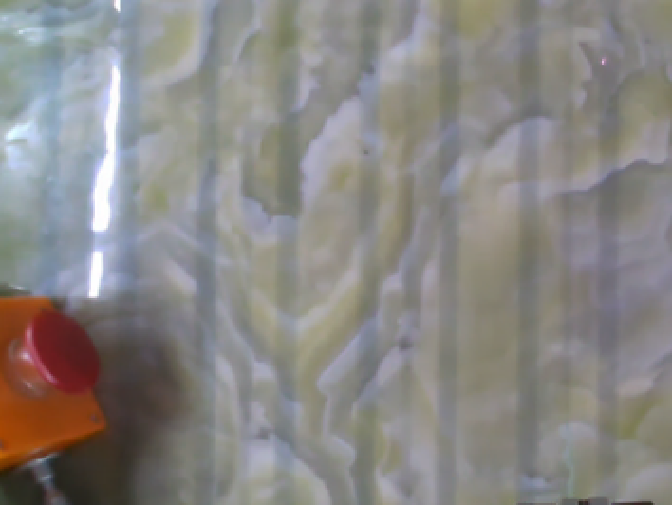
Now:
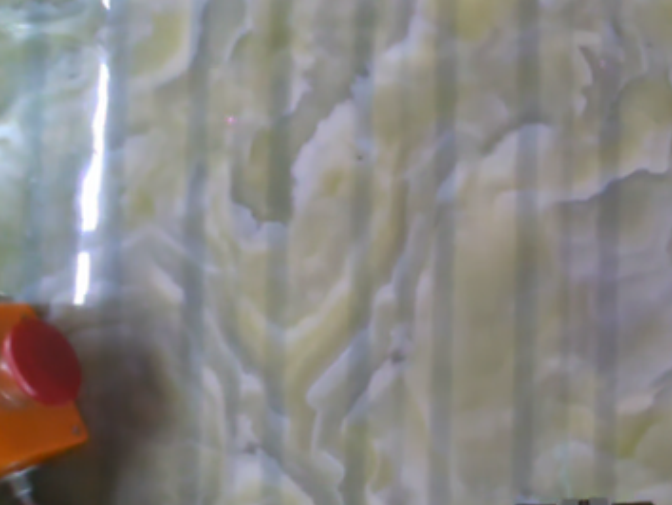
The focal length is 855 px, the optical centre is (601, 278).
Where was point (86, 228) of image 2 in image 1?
[100, 224]
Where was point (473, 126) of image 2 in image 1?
[476, 120]
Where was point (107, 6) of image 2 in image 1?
[118, 9]
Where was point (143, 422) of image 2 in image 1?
[160, 410]
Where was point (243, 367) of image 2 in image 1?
[256, 356]
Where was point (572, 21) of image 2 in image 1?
[571, 18]
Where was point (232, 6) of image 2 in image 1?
[241, 7]
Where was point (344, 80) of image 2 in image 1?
[351, 78]
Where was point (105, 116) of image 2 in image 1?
[117, 116]
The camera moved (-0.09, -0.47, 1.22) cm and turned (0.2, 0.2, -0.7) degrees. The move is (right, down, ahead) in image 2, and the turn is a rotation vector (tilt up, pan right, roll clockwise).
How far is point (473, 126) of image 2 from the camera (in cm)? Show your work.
Match in image 1: (476, 120)
Lens distortion: small
Without the rotation = (476, 120) rotated by (-0.2, -0.2, 0.7) degrees = (475, 121)
Shift in y = 121 - 126 = -5 px, too small to triangulate
Depth by eye ≈ 40.3 cm
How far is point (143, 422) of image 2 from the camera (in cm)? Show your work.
Match in image 1: (160, 410)
Lens distortion: small
Without the rotation = (160, 410) rotated by (-0.2, -0.2, 0.7) degrees = (154, 408)
Shift in y = 408 - 422 = -14 px
Pixels from centre = 408 - 278 = 130 px
Depth = (focal length · move down - pixels from centre · move ahead) / shift = (855 · (-0.47) - 130 · 1.22) / (-14) = (-401.85 - 158.6) / (-14) = -560.45 / (-14) = 40.0 cm
